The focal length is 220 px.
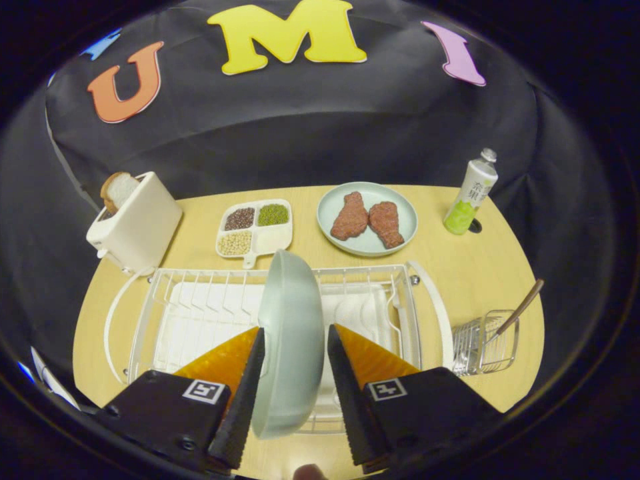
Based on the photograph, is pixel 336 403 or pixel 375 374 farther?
pixel 336 403

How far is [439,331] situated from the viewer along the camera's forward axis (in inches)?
11.02

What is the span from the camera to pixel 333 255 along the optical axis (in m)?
0.39

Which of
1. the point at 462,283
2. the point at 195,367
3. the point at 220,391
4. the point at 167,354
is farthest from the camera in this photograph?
the point at 462,283

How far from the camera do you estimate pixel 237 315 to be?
1.012ft

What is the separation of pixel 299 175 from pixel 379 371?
0.61 m

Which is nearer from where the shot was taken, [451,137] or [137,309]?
[137,309]

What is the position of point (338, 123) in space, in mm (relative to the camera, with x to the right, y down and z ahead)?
(56, -342, 475)

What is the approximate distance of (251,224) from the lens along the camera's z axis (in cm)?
44.4

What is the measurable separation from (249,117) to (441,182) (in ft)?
2.11

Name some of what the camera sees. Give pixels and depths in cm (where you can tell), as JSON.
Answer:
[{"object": "pale green plate", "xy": [291, 347], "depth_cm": 10.6}, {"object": "white wire dish rack", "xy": [183, 283]}, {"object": "wooden table", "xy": [463, 267], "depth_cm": 35.6}, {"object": "white toaster", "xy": [137, 227], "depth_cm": 30.6}, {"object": "brown-handled spoon", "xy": [520, 309]}, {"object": "green-and-white bottle", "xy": [471, 193], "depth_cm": 31.3}]

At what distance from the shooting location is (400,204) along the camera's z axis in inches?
17.76

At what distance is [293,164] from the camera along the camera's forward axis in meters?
0.57

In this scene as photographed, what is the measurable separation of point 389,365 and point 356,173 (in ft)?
2.00

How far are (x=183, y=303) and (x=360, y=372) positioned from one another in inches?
14.07

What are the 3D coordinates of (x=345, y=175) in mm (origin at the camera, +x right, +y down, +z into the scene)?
(81, -221, 619)

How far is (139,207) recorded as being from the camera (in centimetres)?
31.2

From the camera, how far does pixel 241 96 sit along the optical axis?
37.9 centimetres
